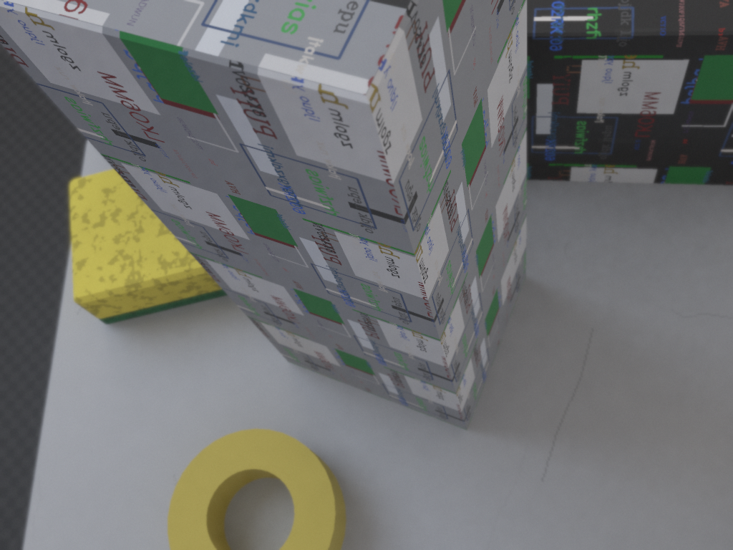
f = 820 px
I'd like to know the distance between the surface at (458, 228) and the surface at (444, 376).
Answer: 6.7 cm.
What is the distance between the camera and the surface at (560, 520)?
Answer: 28.7 cm.
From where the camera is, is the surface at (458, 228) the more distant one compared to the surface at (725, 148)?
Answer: No.
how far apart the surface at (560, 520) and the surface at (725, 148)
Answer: 14.7 cm.
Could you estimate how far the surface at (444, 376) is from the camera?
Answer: 24.1 cm.
